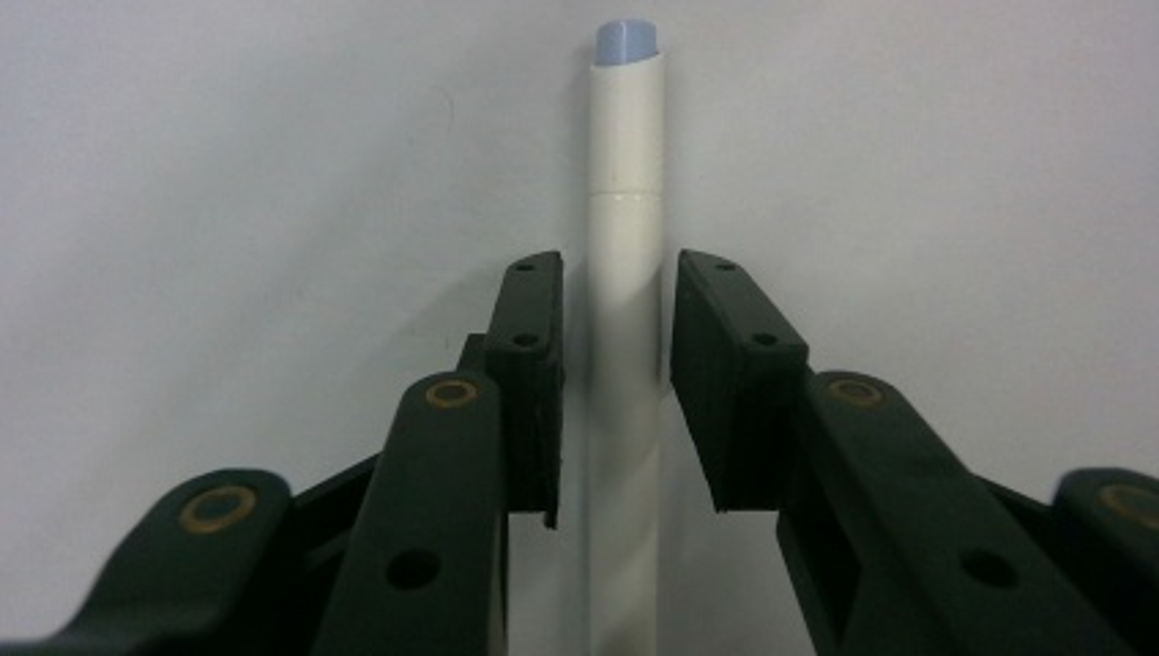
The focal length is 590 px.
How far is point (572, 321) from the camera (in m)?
0.102
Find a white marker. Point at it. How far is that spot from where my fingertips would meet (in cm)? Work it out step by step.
Where the fingertips would meet: pixel (633, 361), depth ~ 11.2 cm
White marker: pixel (624, 173), depth ~ 9.0 cm
Forward = object depth - fingertip depth = 9.0 - 11.2 = -2.2 cm
Right of the fingertips ~ -0.3 cm
Down from the fingertips ~ -3.0 cm
Total distance = sqrt(forward**2 + right**2 + down**2) = sqrt((-2.2)**2 + (-0.3)**2 + (-3.0)**2) = 3.7 cm
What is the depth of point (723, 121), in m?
0.106
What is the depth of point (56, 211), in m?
0.109
